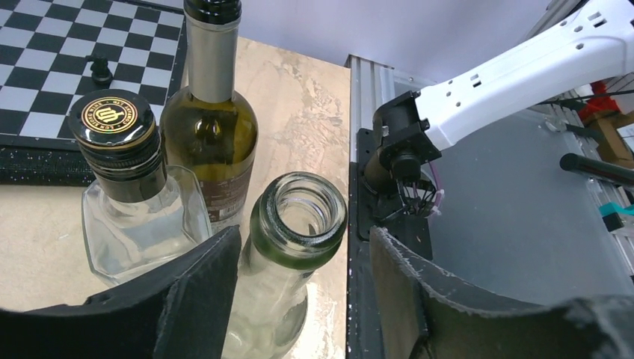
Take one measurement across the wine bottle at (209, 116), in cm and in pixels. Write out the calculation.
Actual size ~ 6.7 cm
Endpoints: (161, 116), (255, 116)
Size in the image = 255 - 161 = 94 px
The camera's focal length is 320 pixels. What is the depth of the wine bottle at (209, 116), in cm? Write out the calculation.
Distance from the camera = focal length * actual size / size in the image = 320 * 6.7 / 94 = 22.8 cm
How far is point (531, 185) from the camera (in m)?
0.598
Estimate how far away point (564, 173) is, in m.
0.648
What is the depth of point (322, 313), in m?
0.378
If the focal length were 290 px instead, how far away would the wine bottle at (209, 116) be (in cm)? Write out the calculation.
Distance from the camera = focal length * actual size / size in the image = 290 * 6.7 / 94 = 20.7 cm
